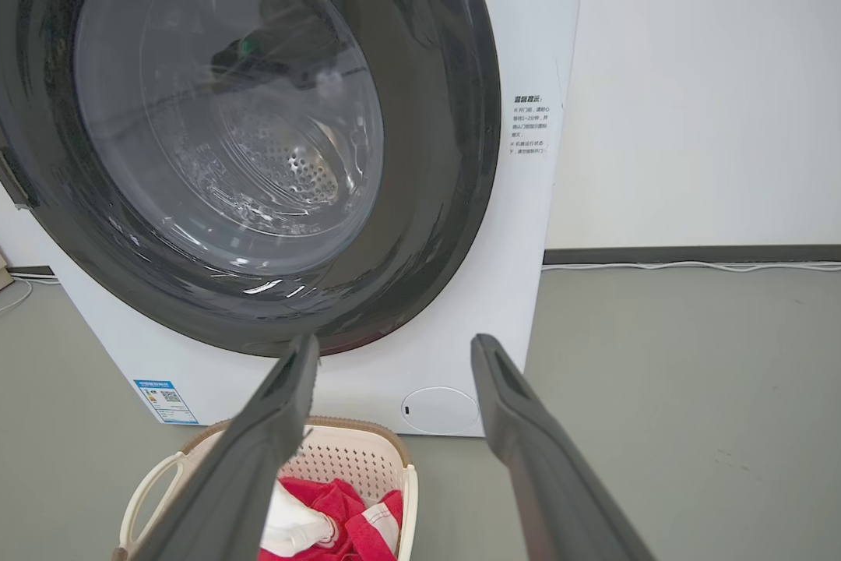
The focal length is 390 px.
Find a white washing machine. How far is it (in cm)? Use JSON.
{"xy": [272, 158], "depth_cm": 42.9}
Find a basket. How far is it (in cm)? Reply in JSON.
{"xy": [352, 450], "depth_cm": 53.8}
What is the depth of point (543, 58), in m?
0.313
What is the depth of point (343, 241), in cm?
43.3
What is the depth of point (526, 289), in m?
0.447
